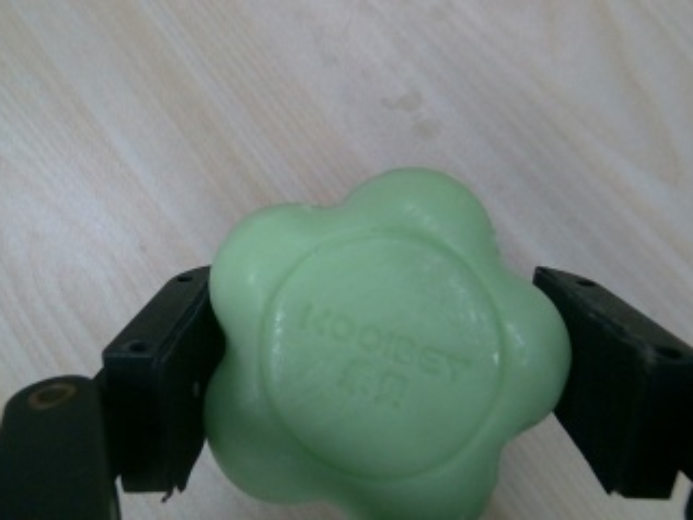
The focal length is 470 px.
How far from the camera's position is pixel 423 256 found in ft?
0.230

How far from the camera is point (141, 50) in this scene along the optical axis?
0.483 ft

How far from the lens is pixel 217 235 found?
0.143m

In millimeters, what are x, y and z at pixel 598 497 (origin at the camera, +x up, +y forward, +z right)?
(-69, 139, 74)

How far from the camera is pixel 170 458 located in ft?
0.226

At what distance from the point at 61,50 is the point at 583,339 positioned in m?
0.167

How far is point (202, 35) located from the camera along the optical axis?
0.148 m

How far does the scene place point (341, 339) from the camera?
0.069 metres

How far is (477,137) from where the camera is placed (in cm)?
14.8

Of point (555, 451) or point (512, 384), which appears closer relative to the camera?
point (512, 384)

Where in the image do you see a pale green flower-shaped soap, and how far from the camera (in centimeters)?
(382,352), 6.9 centimeters

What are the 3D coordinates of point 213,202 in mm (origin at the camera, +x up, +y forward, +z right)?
(18, 144, -41)

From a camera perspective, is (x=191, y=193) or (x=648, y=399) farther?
(x=191, y=193)

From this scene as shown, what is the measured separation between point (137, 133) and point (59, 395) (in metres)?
0.104

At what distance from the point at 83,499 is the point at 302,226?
1.78 inches

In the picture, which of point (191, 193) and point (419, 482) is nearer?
point (419, 482)

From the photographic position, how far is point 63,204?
14.2cm

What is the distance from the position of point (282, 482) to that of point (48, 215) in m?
0.118
